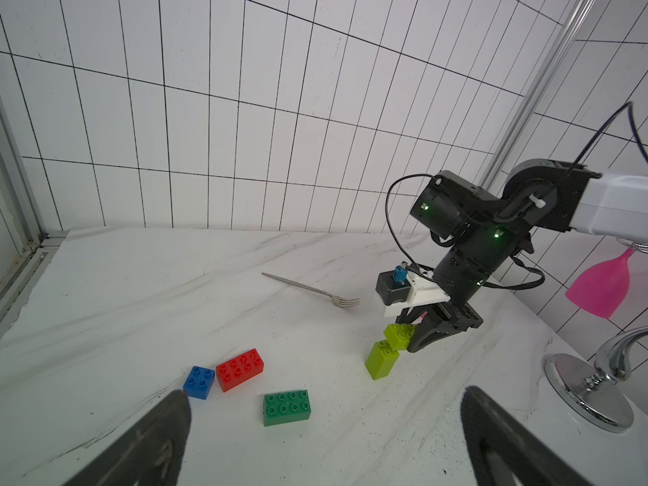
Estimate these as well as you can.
gap fingertips the blue brick at 198,382 (millimeters): 340
TCP approach offset of the dark green lego brick at 287,406 (millimeters): 178
end effector lateral offset to the dark green lego brick at 287,406 (millimeters; positive means right): -43
